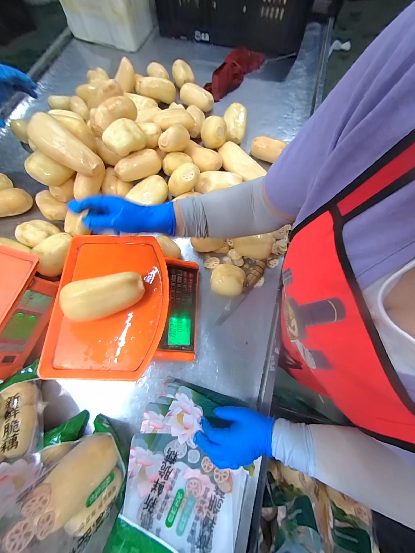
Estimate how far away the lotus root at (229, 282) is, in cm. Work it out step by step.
Edges: (210, 280), (244, 280)
Actual span across the view ≈ 8.7 cm
Span in pixels = 244 - 210 = 34 px
Focal length ≈ 200 px
Depth = focal length * actual span / span in pixels = 200 * 8.7 / 34 = 51.2 cm
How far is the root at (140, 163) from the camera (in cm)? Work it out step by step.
Edges: (116, 174), (160, 158)
Actual span across the view ≈ 13.0 cm
Span in pixels = sqrt((160 - 116)^2 + (174 - 158)^2) = 47 px
Depth = focal length * actual span / span in pixels = 200 * 13.0 / 47 = 55.3 cm
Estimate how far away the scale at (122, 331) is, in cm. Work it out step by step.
Edges: (52, 308), (196, 308)
Actual span across the view ≈ 31.6 cm
Span in pixels = 196 - 52 = 144 px
Depth = focal length * actual span / span in pixels = 200 * 31.6 / 144 = 43.9 cm
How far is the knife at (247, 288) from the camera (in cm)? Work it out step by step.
Edges: (266, 259), (220, 325)
Actual span across the view ≈ 20.8 cm
Span in pixels = sqrt((266 - 220)^2 + (325 - 259)^2) = 80 px
Depth = focal length * actual span / span in pixels = 200 * 20.8 / 80 = 52.0 cm
